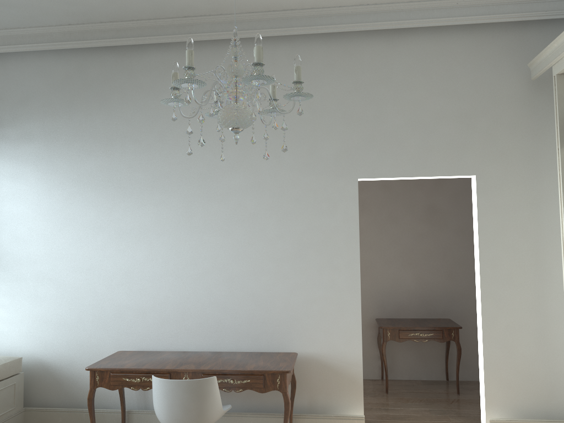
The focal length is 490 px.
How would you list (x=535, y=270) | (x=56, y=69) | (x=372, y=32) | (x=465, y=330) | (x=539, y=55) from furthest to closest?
(x=465, y=330)
(x=56, y=69)
(x=372, y=32)
(x=535, y=270)
(x=539, y=55)

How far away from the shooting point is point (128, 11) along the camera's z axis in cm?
384

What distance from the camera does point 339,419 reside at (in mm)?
3688

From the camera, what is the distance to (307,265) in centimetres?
388

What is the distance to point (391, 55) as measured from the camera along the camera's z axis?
3905mm

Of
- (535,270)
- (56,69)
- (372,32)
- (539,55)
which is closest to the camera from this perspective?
(539,55)

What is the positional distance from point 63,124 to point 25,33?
819 mm

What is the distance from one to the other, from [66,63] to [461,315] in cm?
462

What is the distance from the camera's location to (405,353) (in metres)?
5.32

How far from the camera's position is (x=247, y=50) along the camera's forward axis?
404cm

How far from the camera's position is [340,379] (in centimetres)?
379

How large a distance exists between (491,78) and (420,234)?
2036 millimetres

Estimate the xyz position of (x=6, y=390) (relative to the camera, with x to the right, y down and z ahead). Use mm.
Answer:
(-2122, 1379, 3768)

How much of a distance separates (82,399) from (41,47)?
296cm

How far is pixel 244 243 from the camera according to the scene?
155 inches

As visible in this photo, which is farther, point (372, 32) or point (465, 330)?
point (465, 330)

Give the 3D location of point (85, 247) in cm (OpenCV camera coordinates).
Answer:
(-165, 30, 409)

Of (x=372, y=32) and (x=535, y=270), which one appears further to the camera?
(x=372, y=32)

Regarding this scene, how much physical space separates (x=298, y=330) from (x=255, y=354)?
0.39 metres

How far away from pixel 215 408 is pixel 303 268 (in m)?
1.31

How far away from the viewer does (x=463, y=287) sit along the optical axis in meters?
5.29

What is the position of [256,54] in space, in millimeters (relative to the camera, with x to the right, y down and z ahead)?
(-92, -579, 1797)

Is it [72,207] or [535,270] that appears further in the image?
[72,207]
